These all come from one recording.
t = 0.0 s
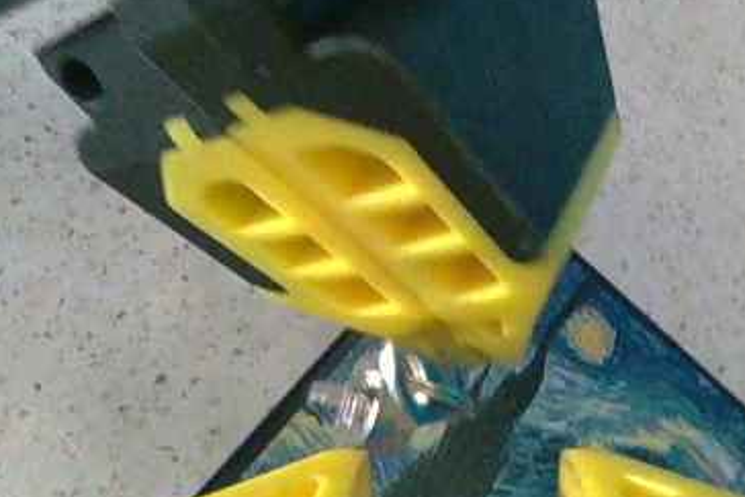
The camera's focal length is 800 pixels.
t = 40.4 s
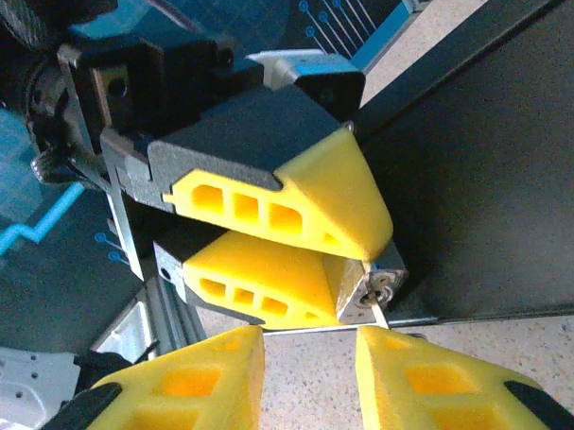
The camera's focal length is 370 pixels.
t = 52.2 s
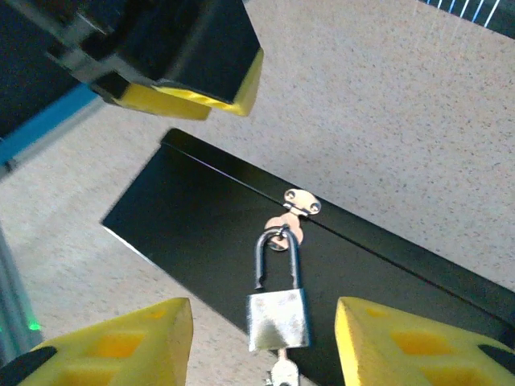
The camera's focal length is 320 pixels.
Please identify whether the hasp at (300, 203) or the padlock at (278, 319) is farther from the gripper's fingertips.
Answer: hasp
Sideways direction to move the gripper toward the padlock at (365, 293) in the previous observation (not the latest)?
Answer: right
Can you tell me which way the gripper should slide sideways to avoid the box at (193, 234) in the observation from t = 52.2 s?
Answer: right
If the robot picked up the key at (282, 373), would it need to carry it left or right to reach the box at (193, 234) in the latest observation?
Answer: left
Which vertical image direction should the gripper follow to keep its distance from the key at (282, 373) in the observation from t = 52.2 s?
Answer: up
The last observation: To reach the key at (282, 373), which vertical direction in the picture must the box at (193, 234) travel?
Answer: down
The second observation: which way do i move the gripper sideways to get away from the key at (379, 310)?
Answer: left
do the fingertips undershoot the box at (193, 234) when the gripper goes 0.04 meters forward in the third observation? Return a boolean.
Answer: true
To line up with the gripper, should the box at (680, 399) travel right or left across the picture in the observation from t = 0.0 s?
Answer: left
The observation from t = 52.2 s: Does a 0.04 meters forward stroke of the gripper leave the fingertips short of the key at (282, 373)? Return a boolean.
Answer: false
